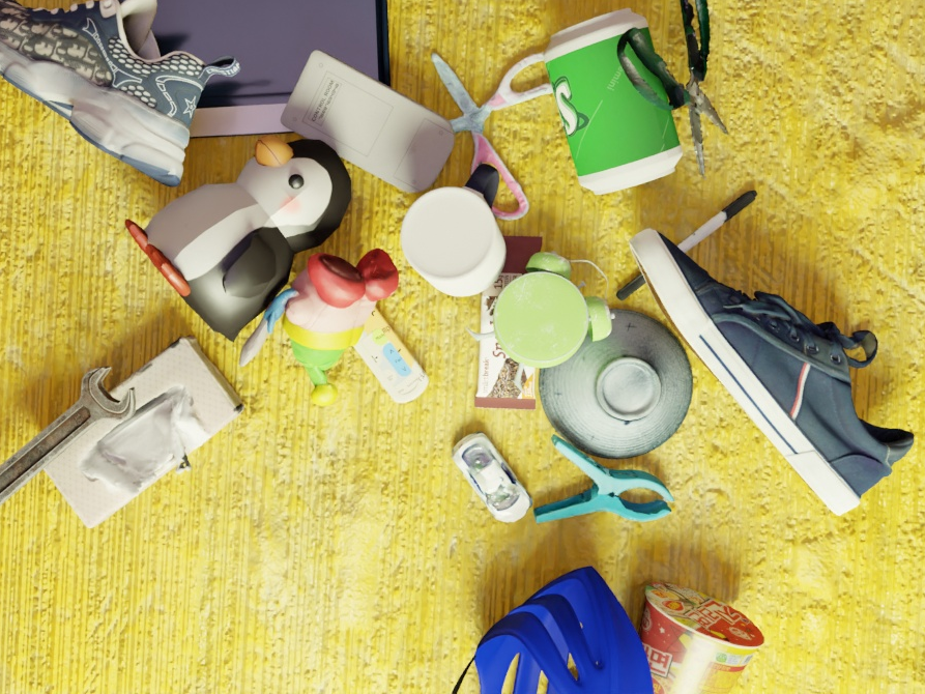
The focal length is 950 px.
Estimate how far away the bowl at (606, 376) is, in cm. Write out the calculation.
Endpoints: (563, 437), (678, 339)
Physical size: about 13.2 cm
Size in the image = sqrt((678 - 563)^2 + (437 - 339)^2) = 151 px
Distance from the camera = focal length * physical size / size in the image = 950 * 13.2 / 151 = 83.0 cm
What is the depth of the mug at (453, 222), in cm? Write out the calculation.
Endpoints: (478, 165), (478, 294)
Physical size: about 11.0 cm
Size in the image = 294 - 165 = 129 px
Distance from the camera = focal length * physical size / size in the image = 950 * 11.0 / 129 = 81.0 cm
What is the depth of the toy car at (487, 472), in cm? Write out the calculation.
Endpoints: (462, 438), (521, 519)
Physical size: about 9.0 cm
Size in the image = sqrt((521 - 462)^2 + (519 - 438)^2) = 100 px
Distance from the camera = focal length * physical size / size in the image = 950 * 9.0 / 100 = 85.5 cm
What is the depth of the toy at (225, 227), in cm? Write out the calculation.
Endpoints: (175, 290), (329, 145)
Physical size: about 18.5 cm
Size in the image = sqrt((329 - 175)^2 + (290 - 145)^2) = 212 px
Distance from the camera = focal length * physical size / size in the image = 950 * 18.5 / 212 = 82.9 cm
